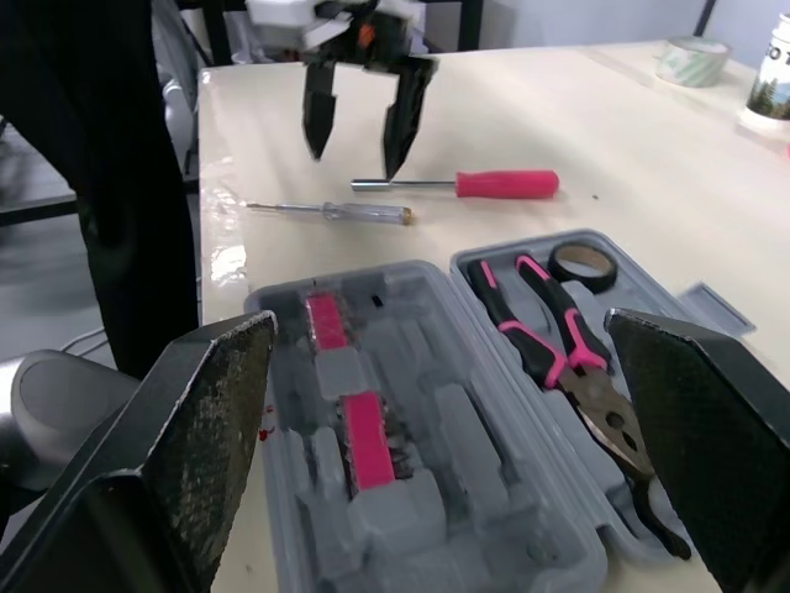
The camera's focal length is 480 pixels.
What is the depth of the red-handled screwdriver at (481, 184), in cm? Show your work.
True span ≈ 16.7 cm
Endpoints: (351, 184), (558, 184)
Span in pixels = 558 − 351 = 207 px
Distance = focal length × true span / span in pixels = 480 × 16.7 / 207 = 38.7 cm
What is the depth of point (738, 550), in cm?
6.3
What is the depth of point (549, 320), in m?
0.27
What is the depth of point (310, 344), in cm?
26.4
